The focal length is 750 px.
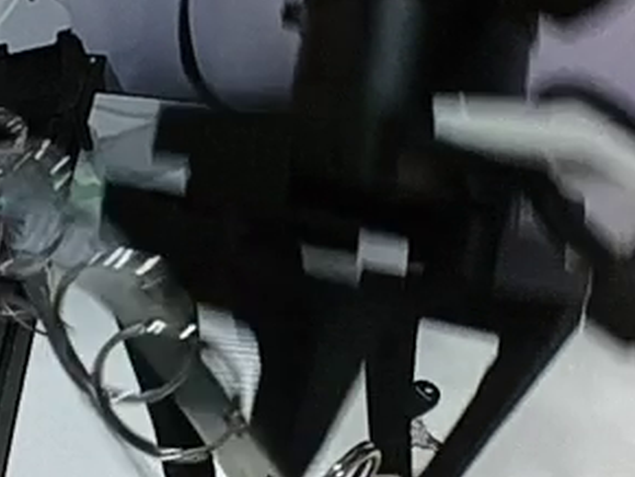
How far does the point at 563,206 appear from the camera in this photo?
0.143 meters

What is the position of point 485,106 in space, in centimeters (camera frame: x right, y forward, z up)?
(3.4, 14.9, 2.7)

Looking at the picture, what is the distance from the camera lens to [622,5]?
0.732 metres

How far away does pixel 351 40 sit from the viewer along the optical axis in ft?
0.492

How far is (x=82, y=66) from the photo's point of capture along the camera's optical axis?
466 millimetres

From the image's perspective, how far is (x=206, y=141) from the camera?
15.3 centimetres

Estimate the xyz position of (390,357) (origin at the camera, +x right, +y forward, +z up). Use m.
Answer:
(0.020, 0.205, -0.033)

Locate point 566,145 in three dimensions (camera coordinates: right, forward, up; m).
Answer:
(0.048, 0.139, 0.017)

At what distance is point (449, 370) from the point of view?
1.672 feet

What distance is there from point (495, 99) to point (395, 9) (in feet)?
0.093

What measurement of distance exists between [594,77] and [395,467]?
0.696m

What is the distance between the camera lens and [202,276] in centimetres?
14.0

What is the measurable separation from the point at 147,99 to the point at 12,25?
0.904 feet

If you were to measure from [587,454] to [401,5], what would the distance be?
417 mm

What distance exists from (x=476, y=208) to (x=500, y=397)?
0.208 ft

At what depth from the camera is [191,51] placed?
71.7cm

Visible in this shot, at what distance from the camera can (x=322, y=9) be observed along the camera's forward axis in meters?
0.156

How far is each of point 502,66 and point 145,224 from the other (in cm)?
8.1
